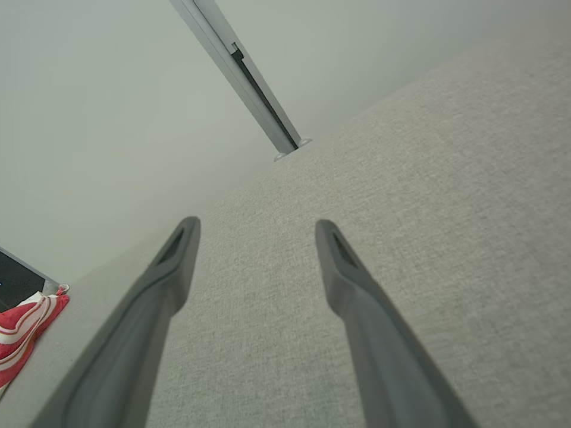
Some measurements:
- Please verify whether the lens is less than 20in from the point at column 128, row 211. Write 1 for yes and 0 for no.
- 0
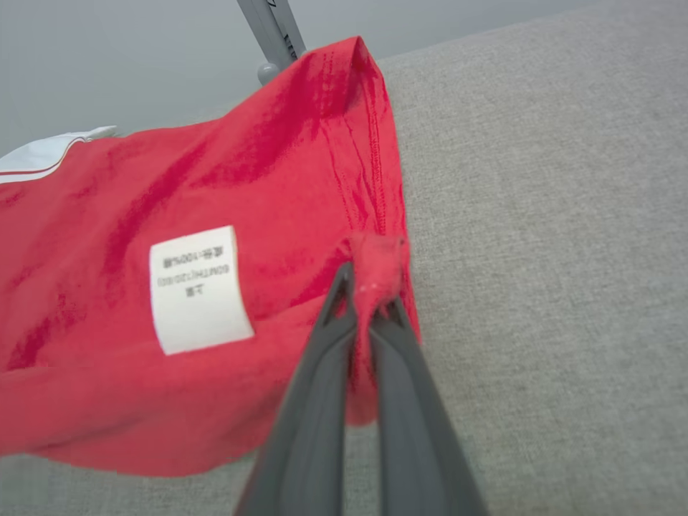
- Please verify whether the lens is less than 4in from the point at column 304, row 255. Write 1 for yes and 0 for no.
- 0
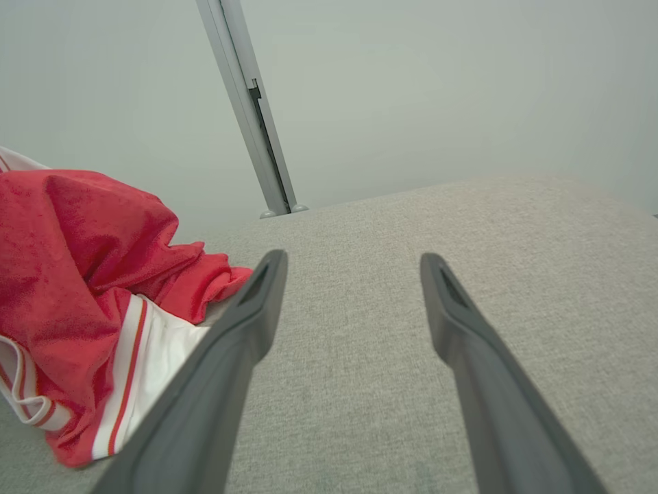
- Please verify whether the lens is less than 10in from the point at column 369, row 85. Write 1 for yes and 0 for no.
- 0
